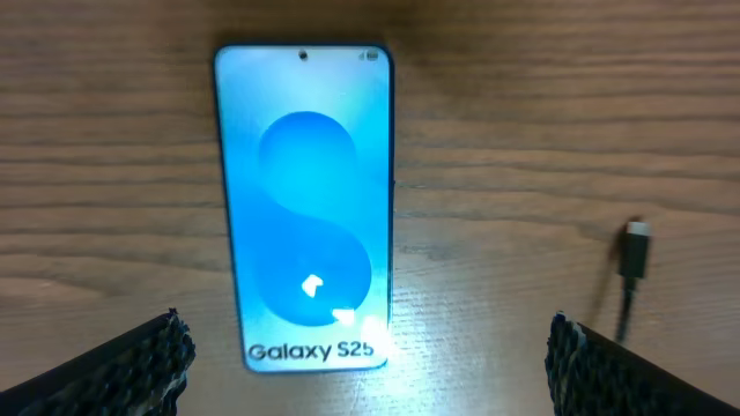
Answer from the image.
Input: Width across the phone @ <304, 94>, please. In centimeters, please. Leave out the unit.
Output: 7.2
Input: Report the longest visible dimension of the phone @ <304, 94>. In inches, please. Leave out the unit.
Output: 6.0
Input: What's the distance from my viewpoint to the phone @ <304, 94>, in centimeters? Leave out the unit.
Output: 15.6
